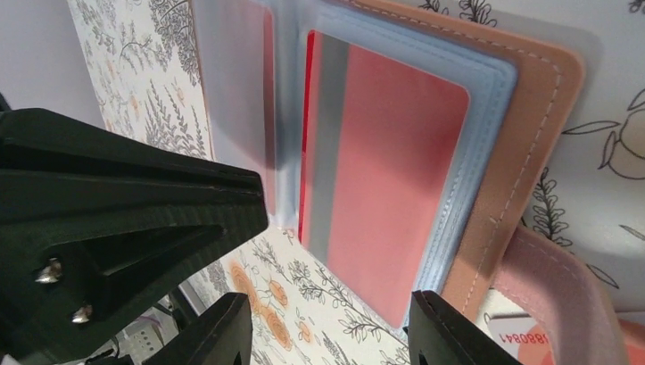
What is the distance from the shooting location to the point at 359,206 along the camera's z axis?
121 mm

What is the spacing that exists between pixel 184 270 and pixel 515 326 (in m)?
0.102

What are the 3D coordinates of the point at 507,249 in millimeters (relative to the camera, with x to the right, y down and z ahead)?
(45, 16, 92)

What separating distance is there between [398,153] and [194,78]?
154 millimetres

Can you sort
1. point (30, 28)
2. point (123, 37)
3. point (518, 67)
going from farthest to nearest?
point (30, 28) → point (123, 37) → point (518, 67)

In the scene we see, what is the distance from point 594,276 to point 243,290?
9.40 inches

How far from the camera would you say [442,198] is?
9.5 centimetres

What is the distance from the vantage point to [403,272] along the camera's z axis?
0.116m

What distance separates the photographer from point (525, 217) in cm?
8.9

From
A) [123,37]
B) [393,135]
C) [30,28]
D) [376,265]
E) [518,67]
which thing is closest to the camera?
[518,67]

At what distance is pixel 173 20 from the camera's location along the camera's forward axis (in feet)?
0.684

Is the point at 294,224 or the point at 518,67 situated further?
the point at 294,224

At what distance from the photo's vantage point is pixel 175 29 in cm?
21.0

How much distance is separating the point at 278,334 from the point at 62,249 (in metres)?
0.174

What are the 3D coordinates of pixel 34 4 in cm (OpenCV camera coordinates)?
(-31.8, -19.6, 41.8)

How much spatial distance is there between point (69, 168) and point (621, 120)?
0.141m

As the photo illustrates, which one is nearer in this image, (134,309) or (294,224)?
(134,309)

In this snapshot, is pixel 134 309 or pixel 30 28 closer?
pixel 134 309

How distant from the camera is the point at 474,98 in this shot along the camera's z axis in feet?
0.261

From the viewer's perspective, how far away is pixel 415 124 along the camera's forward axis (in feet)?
0.306

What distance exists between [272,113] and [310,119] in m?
0.019

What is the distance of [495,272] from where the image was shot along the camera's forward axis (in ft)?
0.314

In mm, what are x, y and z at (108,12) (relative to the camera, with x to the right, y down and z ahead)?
(-171, -135, 302)
